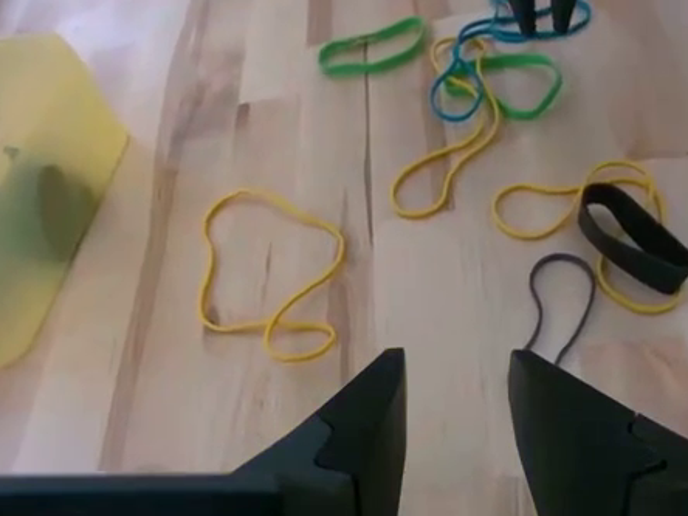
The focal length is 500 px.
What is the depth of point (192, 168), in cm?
30.4
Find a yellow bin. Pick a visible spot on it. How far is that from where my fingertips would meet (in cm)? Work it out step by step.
Where the fingertips would meet: pixel (460, 371), depth ≈ 11.0 cm
Yellow bin: pixel (17, 129), depth ≈ 25.5 cm
Ahead = object depth - fingertip depth = 25.5 - 11.0 = 14.5 cm
Right of the fingertips ≈ -21.3 cm
Down from the fingertips ≈ -9.8 cm
Straight-line distance = sqrt(ahead^2 + right^2 + down^2) = sqrt(14.5^2 + (-21.3)^2 + (-9.8)^2) = 27.6 cm
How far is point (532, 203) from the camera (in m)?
0.249
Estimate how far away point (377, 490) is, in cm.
6.9
